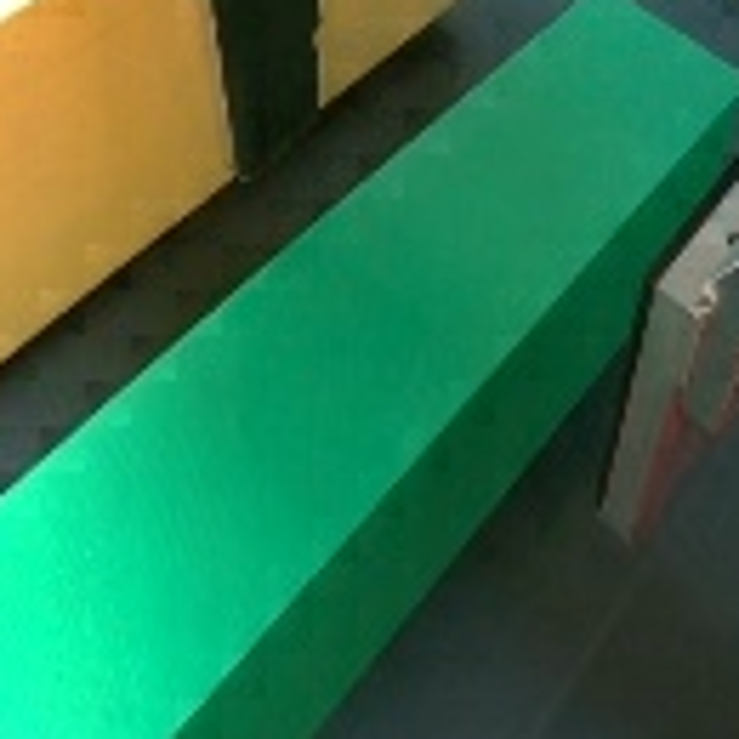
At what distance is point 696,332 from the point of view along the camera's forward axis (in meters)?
0.113

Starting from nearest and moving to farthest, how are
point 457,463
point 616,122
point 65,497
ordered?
point 65,497 → point 457,463 → point 616,122

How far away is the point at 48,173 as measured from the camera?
16.8 cm

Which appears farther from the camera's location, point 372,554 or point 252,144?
point 252,144

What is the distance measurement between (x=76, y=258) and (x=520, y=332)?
93 mm

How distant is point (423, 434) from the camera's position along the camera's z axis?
0.130 meters

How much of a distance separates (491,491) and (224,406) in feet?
0.180

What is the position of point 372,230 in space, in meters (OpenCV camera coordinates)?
(0.001, -0.017, 0.152)

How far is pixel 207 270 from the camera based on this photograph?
197 millimetres

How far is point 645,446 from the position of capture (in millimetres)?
129

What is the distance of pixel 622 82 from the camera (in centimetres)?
17.9

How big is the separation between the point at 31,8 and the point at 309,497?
8.1cm

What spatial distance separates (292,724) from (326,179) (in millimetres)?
111

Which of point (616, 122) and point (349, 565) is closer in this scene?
point (349, 565)

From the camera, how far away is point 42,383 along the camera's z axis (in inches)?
7.00

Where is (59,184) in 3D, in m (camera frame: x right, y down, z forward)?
(-0.058, -0.026, 0.171)

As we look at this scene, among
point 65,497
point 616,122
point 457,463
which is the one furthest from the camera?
point 616,122

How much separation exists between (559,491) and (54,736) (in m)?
0.103

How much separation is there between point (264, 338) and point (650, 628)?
7.9 centimetres

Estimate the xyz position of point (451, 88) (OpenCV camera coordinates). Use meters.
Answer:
(0.022, -0.055, 0.238)

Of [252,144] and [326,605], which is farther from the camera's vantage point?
[252,144]

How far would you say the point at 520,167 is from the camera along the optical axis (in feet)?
0.535

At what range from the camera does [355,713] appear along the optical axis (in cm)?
14.5
